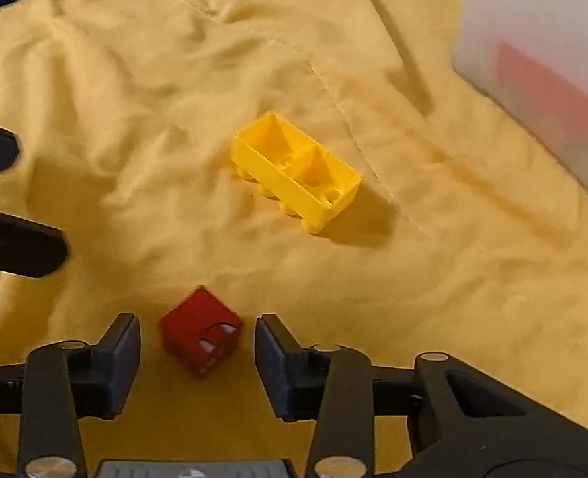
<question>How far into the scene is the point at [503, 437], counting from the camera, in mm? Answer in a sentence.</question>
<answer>From the lens, the point at [503, 437] is about 64 mm away.</answer>
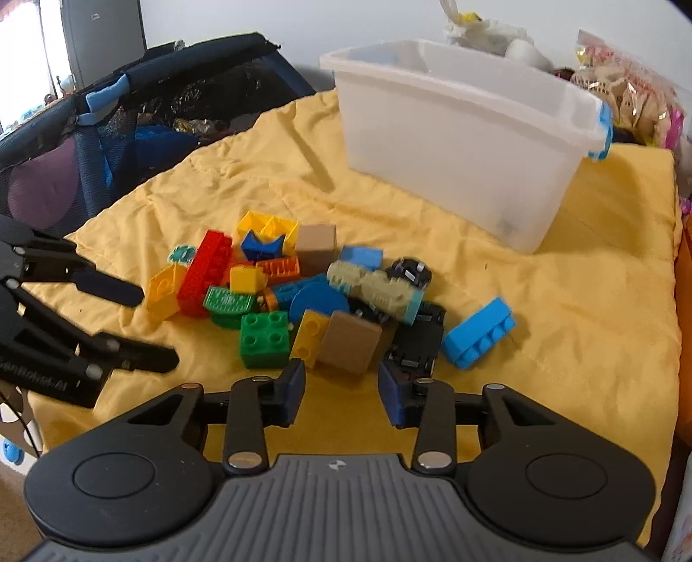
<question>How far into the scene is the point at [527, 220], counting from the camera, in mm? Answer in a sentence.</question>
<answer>From the lens, the point at [527, 220] is about 229 mm away.</answer>
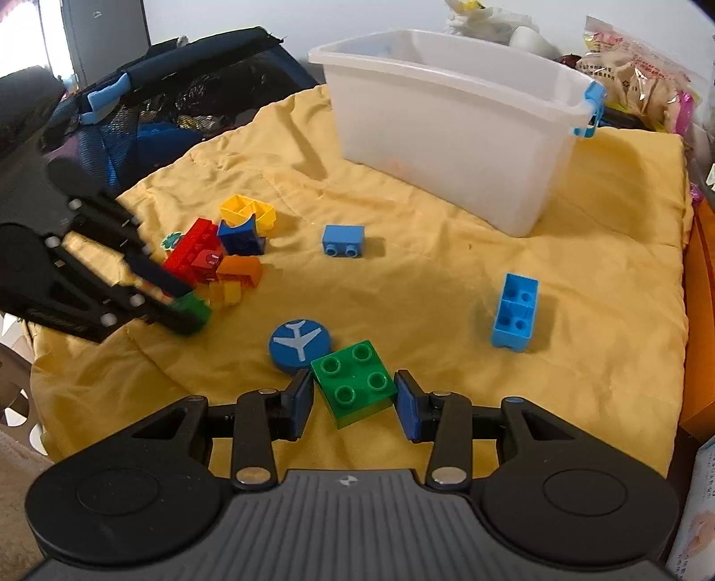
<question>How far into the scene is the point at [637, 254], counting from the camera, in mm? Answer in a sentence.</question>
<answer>From the lens, the point at [637, 254] is about 233 mm away.</answer>
